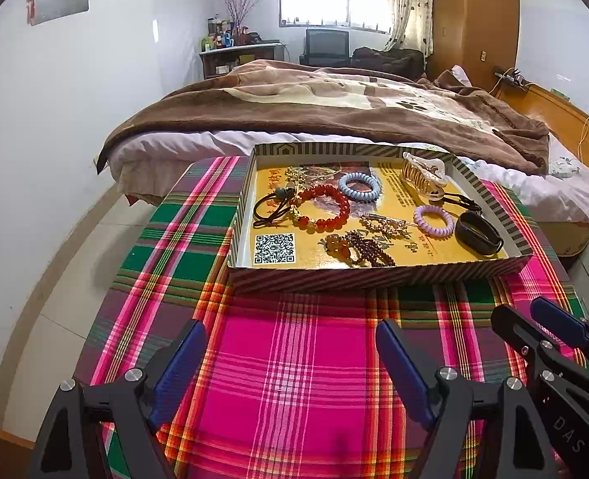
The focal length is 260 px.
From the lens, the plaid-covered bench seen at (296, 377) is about 161 mm away.
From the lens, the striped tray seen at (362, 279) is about 199 mm away.
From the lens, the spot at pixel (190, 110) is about 637 mm away.
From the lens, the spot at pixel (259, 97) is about 758 mm away.
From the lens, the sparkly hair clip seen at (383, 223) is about 268 mm away.
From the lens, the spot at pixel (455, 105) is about 1091 mm away.
